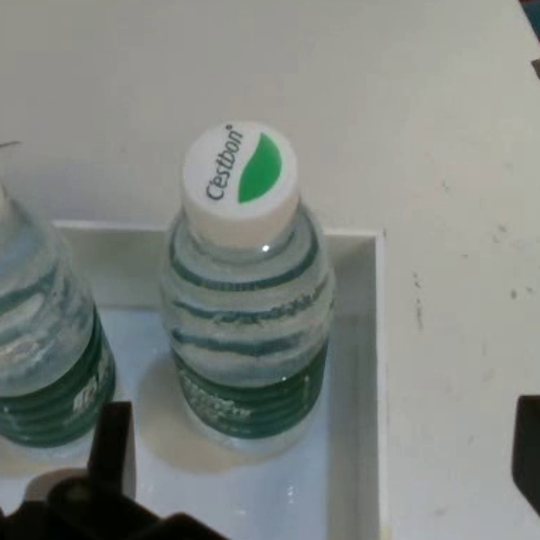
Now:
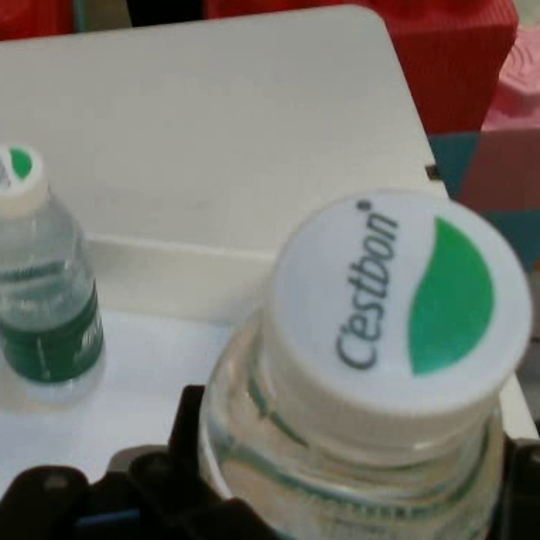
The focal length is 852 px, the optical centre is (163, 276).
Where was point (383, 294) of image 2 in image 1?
moved
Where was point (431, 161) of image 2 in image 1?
out of view
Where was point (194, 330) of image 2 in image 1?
hidden
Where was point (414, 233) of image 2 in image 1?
moved
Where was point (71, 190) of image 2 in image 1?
[57, 143]
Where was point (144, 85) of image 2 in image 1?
out of view
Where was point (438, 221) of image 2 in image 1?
moved
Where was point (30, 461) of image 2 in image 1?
out of view
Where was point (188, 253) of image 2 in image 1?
hidden
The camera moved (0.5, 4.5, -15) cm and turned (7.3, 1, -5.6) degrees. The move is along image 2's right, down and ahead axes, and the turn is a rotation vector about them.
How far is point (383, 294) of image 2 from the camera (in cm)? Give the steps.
In image 1: it moved, so can't triangulate
Depth by eye ≈ 11.4 cm
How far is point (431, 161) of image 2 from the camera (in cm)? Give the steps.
In image 1: out of view, so can't triangulate
Depth by eye ≈ 62.6 cm
